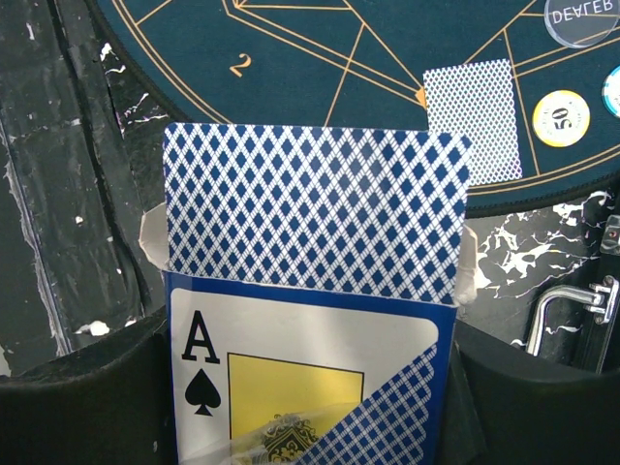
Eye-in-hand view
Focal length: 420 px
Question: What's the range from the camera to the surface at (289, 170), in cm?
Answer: Roughly 8.2 cm.

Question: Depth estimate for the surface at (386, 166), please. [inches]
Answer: Roughly 3.1 in.

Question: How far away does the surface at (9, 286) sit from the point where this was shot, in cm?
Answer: Roughly 34.0 cm.

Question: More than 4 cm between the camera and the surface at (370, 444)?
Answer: Yep.

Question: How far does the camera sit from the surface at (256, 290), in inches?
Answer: Roughly 3.4 in.

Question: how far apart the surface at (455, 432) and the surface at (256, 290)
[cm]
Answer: Roughly 4.9 cm.

